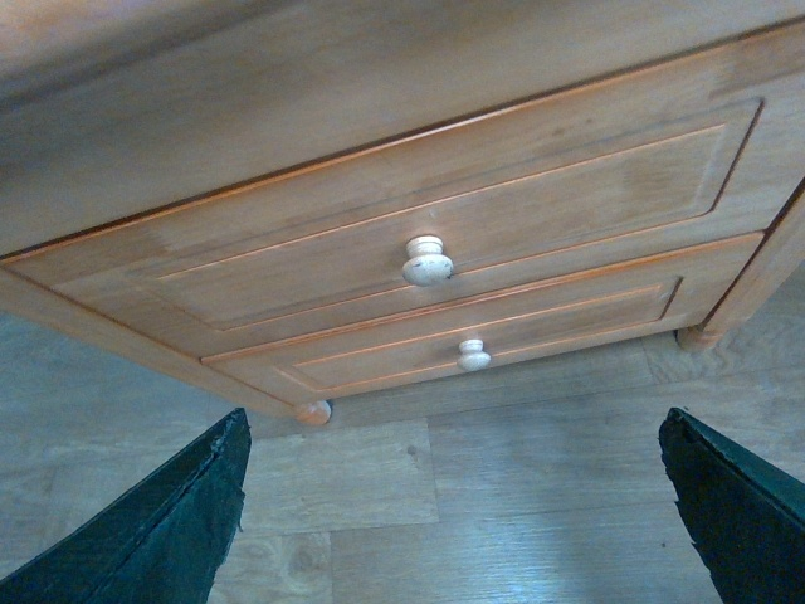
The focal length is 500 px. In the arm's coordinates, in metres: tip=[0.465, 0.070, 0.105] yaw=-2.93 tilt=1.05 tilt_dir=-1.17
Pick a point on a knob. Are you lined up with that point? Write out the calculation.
Knob: at (428, 262)
Where the gripper would land if lowered straight down: (553, 542)
Gap right in the picture ≈ -0.027 m
Gap up in the picture ≈ 0.102 m
Picture right, in the arm's axes = (cos(yaw), sin(yaw)) = (cos(-2.93), sin(-2.93)) = (-0.978, -0.210)
Picture up, in the arm's axes = (-sin(yaw), cos(yaw)) = (0.210, -0.978)
Move = gap right * picture right + gap up * picture up = -0.027 * (-0.978, -0.210) + 0.102 * (0.210, -0.978) = (0.048, -0.094) m
Target = tip + move = (0.465, 0.070) + (0.048, -0.094) = (0.513, -0.024) m
Distance to move = sqrt(0.048^2 + (-0.094)^2) = 0.106 m
Lined up (within 0.02 m)? 0.106 >= 0.02, so no
